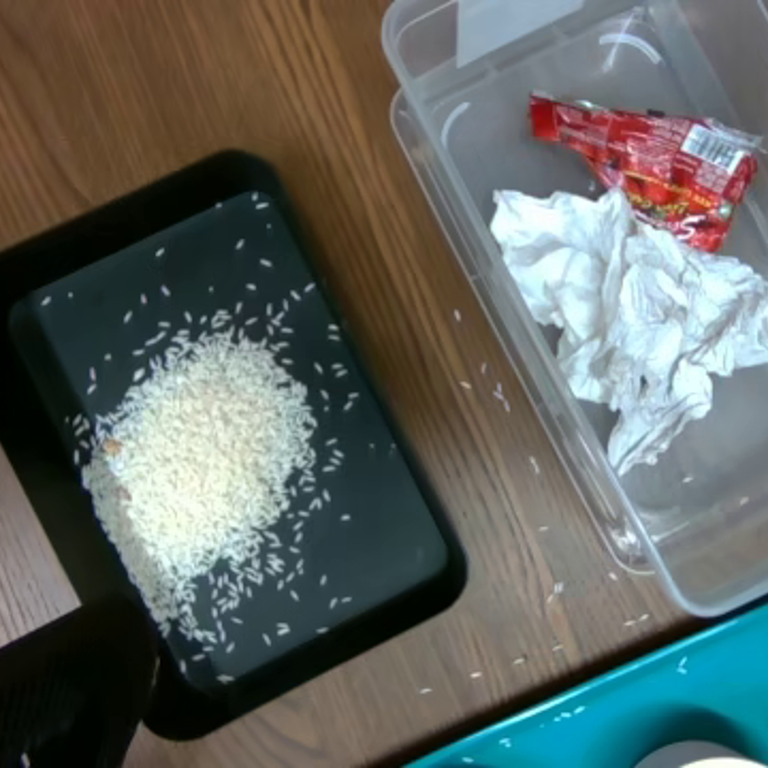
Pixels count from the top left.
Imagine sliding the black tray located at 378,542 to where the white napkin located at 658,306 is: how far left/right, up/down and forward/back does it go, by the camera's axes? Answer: right by 0.157m; up by 0.135m; back by 0.021m
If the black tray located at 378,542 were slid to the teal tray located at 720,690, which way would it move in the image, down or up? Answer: down
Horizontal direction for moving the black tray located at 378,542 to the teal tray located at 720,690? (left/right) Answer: right
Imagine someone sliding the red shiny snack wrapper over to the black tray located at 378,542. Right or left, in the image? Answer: left
